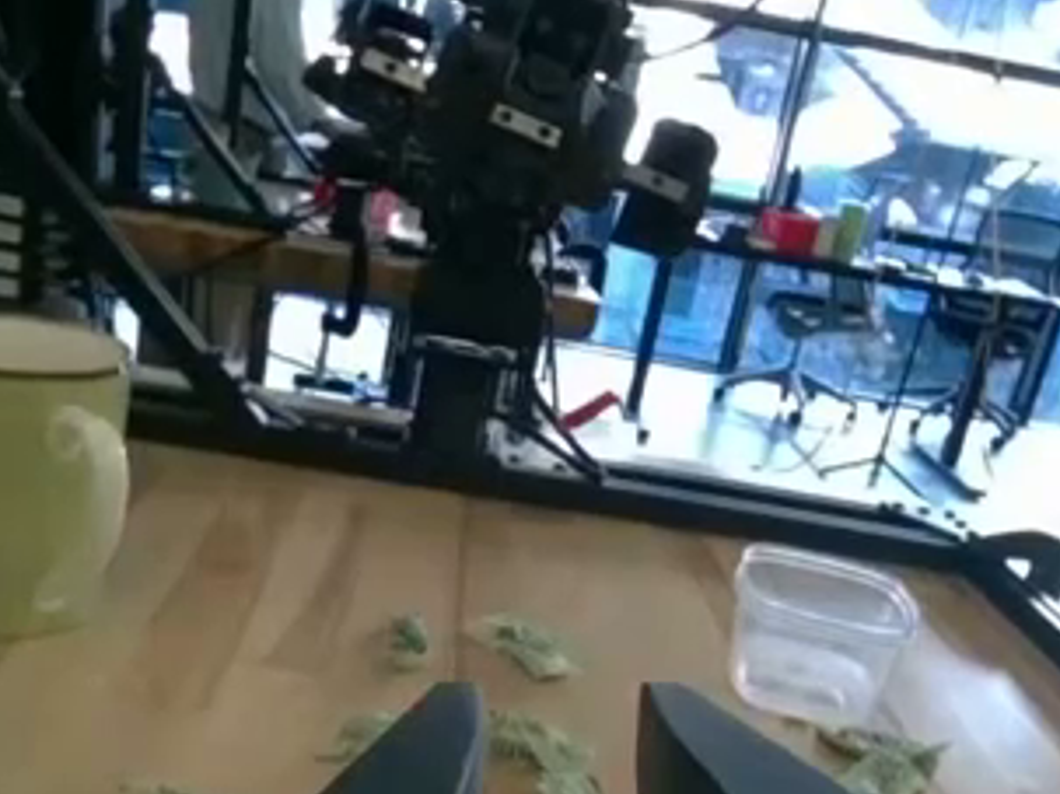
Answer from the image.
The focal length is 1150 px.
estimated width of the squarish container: 7.4 centimeters.
